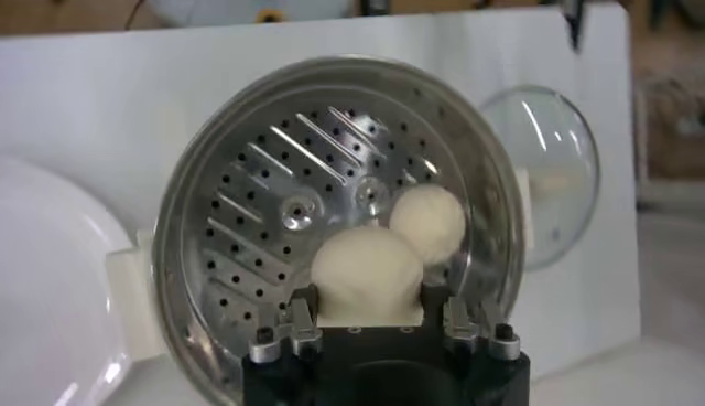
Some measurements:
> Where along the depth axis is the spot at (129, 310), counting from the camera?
around 25.0 centimeters
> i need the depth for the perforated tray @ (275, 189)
around 32.2 centimeters
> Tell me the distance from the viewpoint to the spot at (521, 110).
around 56.7 centimeters
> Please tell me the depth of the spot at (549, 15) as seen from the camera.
around 57.4 centimeters
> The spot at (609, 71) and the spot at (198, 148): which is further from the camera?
the spot at (609, 71)
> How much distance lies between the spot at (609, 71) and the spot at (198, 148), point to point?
around 68.4 centimeters
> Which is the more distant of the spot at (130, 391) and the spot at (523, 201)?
the spot at (130, 391)
